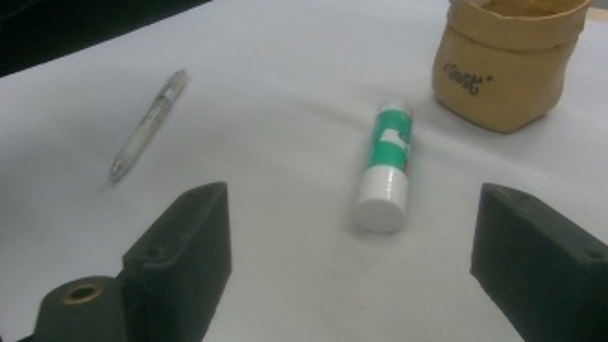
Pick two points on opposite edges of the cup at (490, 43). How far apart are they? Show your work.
Physical span: about 7.5 cm
Endpoints: (446, 28), (565, 69)
Span in the image = sqrt((565 - 446)^2 + (69 - 28)^2) = 126 px
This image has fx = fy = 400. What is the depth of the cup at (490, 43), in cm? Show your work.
Distance from the camera = focal length * physical span / span in the image = 400 * 7.5 / 126 = 23.8 cm
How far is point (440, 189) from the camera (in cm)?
23.3
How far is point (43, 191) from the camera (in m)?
0.266
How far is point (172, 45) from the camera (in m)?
0.431
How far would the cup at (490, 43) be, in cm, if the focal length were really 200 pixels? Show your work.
Distance from the camera = focal length * physical span / span in the image = 200 * 7.5 / 126 = 11.9 cm
